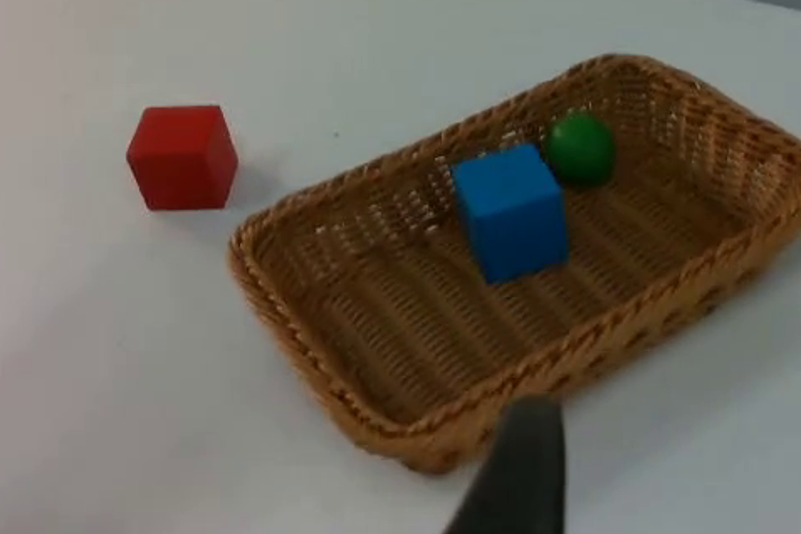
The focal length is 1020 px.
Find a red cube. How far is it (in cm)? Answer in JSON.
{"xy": [182, 153], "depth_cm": 61.8}
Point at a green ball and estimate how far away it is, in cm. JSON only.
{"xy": [580, 150], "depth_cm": 60.7}
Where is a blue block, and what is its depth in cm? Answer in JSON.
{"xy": [509, 195], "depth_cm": 54.7}
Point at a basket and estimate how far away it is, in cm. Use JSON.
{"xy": [356, 271], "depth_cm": 57.8}
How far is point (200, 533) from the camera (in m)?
0.47
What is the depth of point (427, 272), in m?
0.58
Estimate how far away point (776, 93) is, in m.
0.71
